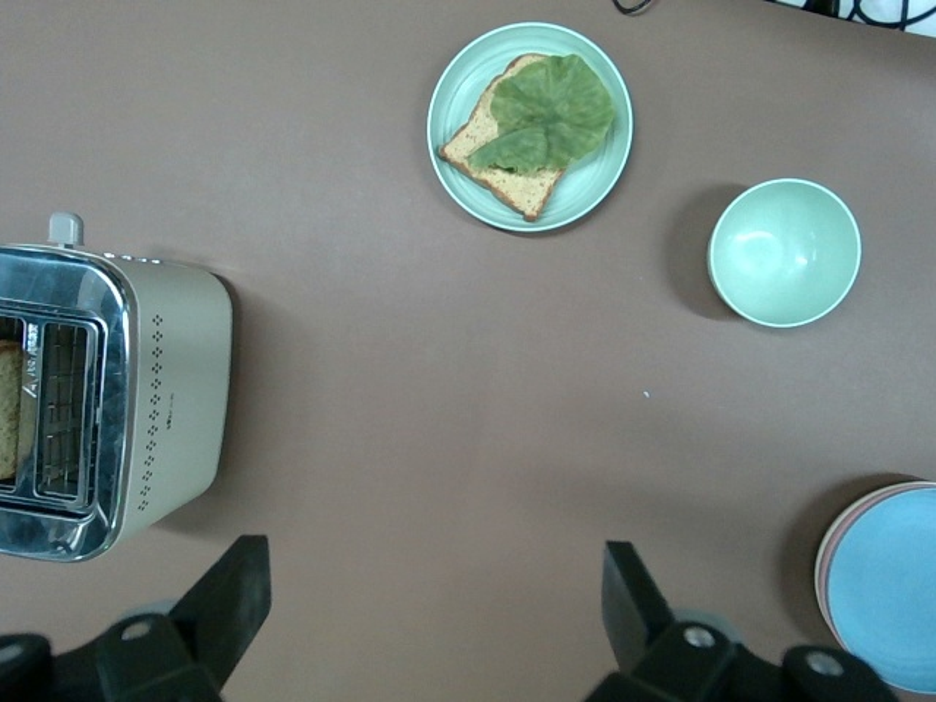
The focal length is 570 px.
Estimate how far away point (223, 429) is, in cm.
60.3
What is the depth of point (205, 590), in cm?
12.0
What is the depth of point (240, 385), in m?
0.61
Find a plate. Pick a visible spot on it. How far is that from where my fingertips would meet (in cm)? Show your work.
Where the fingertips would meet: pixel (437, 571), depth ≈ 16.4 cm
Plate: pixel (590, 179), depth ≈ 56.5 cm
Ahead = object depth − fingertip depth = 56.5 − 16.4 = 40.1 cm
Right of the fingertips ≈ 12.8 cm
Down from the fingertips ≈ -24.0 cm
Distance = √(ahead² + right² + down²) = √(40.1² + 12.8² + (-24.0)²) = 48.5 cm
